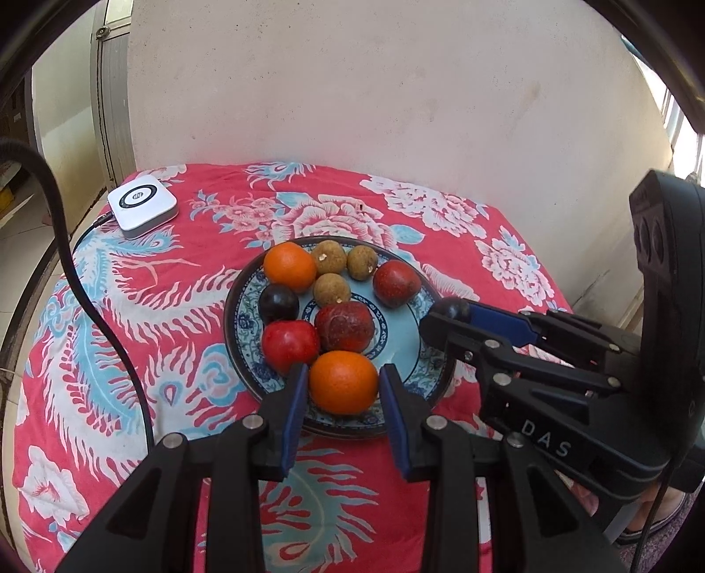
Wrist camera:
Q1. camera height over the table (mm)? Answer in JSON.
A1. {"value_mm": 144}

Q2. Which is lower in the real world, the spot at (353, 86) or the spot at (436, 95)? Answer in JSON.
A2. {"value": "spot at (353, 86)"}

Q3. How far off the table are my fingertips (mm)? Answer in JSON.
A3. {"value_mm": 23}

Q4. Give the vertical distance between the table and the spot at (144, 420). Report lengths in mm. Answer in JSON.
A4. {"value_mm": 0}

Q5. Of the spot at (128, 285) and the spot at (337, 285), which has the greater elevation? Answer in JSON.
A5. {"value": "spot at (337, 285)"}

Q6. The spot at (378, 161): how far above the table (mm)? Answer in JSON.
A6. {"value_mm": 25}

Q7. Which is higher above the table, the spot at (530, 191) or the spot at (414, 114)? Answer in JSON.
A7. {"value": "spot at (414, 114)"}

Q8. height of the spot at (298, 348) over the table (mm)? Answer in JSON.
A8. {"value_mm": 27}

